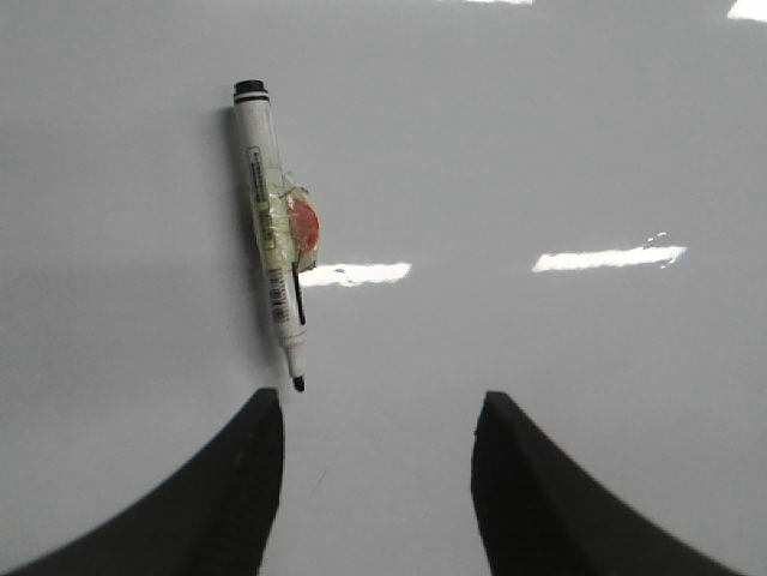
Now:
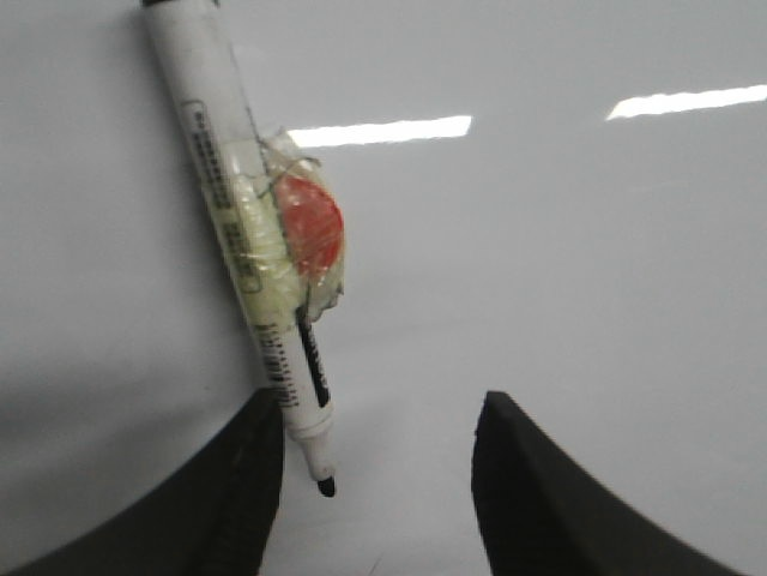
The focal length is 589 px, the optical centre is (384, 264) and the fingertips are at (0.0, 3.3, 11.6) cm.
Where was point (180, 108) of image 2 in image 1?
[245, 151]
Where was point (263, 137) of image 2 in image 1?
[283, 171]
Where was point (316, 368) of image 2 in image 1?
[300, 301]
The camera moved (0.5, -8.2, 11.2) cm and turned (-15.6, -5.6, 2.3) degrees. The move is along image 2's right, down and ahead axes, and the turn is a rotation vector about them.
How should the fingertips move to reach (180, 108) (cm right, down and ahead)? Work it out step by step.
Match in image 1: (245, 151)
Lens distortion: small
Corrected for the turn = (245, 151) rotated by (15.6, 5.6, -2.3) degrees = (287, -20)
Disparity in y = -20 - 108 = -128 px
Pixels from centre = -20 - 264 = -284 px
Depth = (focal length * move down - pixels from centre * move ahead) / disparity = (589 * (-8.2) - (-284) * 11.2) / (-128) = (-4829.8 - (-3180.8)) / (-128) = -1649 / (-128) = 12.9 cm
Right of the camera = (x - centre x) * depth / focal length = (180 - 384) * 12.9 / 589 = -4.5 cm
Down from the camera = (y - centre y) * depth / focal length = (108 - 264) * 12.9 / 589 = -3.4 cm
From the fingertips = (right, down, depth) - fingertips = (-4.5, -3.4, 12.9) - (0.0, 3.3, 11.6) = (-4.5, -6.7, 1.3) cm
Between the fingers? no
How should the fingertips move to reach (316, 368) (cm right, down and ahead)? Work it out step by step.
Match in image 1: (300, 301)
Lens distortion: small
Corrected for the turn = (300, 301) rotated by (15.6, 5.6, -2.3) degrees = (356, 141)
Disparity in y = 141 - 368 = -227 px
Pixels from centre = 141 - 264 = -123 px
Depth = (focal length * move down - pixels from centre * move ahead) / disparity = (589 * (-8.2) - (-123) * 11.2) / (-227) = (-4829.8 - (-1377.6)) / (-227) = -3452.2 / (-227) = 15.2 cm
Right of the camera = (x - centre x) * depth / focal length = (316 - 384) * 15.2 / 589 = -1.8 cm
Down from the camera = (y - centre y) * depth / focal length = (368 - 264) * 15.2 / 589 = 2.7 cm
From the fingertips = (right, down, depth) - fingertips = (-1.8, 2.7, 15.2) - (0.0, 3.3, 11.6) = (-1.8, -0.6, 3.6) cm
Between the fingers? no
